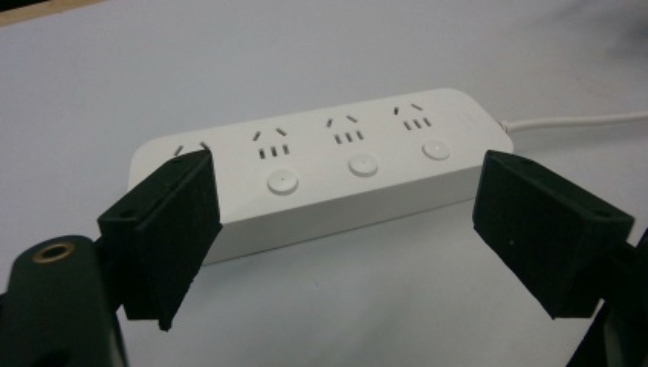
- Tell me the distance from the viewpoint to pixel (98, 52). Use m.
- Roughly 0.310 m from the viewpoint.
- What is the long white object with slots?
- It is a power strip.
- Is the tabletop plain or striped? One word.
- Plain
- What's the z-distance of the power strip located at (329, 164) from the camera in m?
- 0.175 m or so.
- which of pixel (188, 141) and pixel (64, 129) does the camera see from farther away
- Pixel (64, 129) is the farther one.
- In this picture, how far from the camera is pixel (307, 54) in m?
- Close to 0.306 m.
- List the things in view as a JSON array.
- ["white power strip", "white cable", "black gripper fingers", "pale tabletop"]
